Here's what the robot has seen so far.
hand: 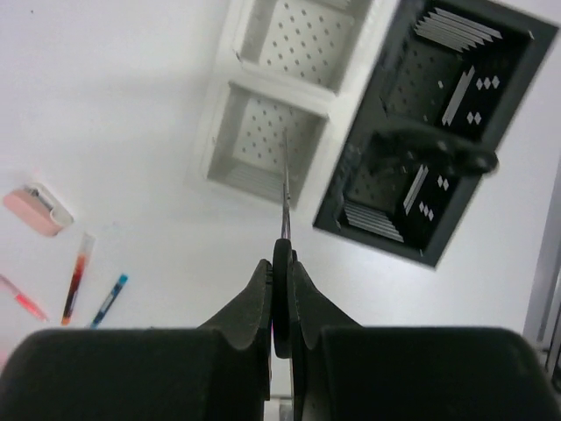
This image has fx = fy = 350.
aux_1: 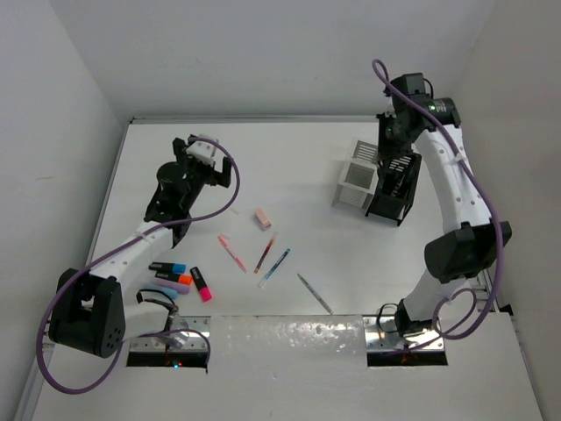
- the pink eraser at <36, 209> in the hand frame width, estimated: 1.6 inches.
